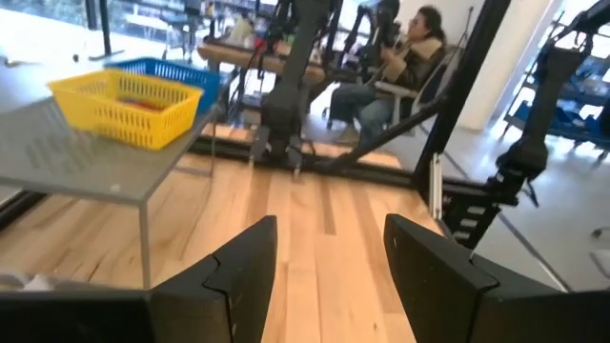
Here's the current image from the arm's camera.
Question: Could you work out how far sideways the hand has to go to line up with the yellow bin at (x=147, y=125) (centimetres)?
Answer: 20.6cm to the left or so.

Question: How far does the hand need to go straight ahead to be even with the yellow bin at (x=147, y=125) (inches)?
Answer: About 10.8in.

